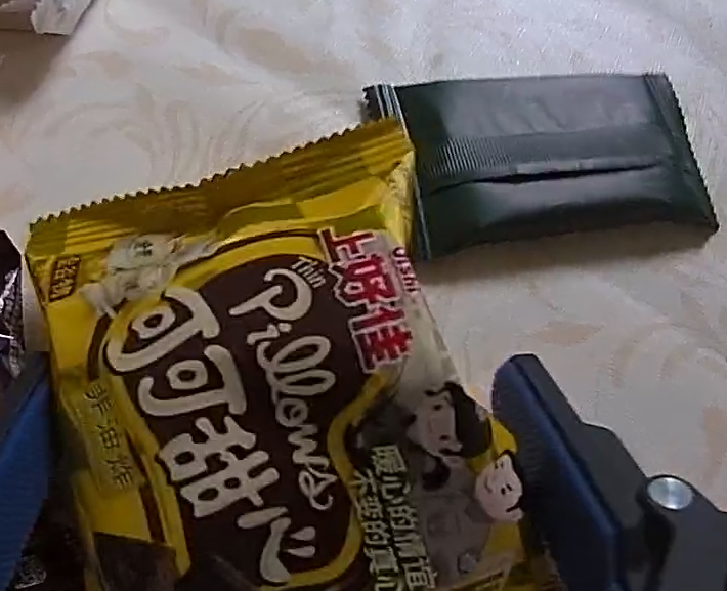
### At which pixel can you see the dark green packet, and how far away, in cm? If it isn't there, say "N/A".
x=547, y=156, 15.4 cm

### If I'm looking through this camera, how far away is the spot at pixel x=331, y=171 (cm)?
11.4

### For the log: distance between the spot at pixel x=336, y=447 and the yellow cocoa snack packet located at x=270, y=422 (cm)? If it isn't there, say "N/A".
1.0

